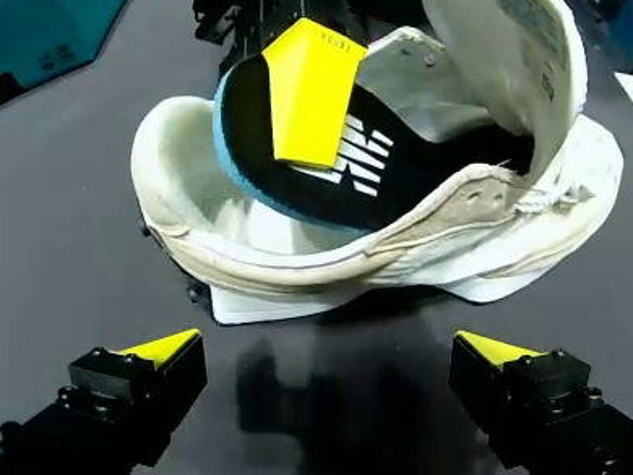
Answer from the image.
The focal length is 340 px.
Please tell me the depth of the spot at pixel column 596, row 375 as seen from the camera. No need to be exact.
0.16 m
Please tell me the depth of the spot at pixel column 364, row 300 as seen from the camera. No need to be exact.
0.19 m
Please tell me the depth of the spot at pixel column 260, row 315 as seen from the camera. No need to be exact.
0.18 m
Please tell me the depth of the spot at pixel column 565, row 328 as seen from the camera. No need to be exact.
0.18 m
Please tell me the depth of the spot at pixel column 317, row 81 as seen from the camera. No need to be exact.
0.08 m
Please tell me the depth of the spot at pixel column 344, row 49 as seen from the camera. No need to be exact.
0.09 m
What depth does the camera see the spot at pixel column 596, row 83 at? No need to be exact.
0.25 m
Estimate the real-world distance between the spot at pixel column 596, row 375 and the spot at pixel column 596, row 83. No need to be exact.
0.30 m
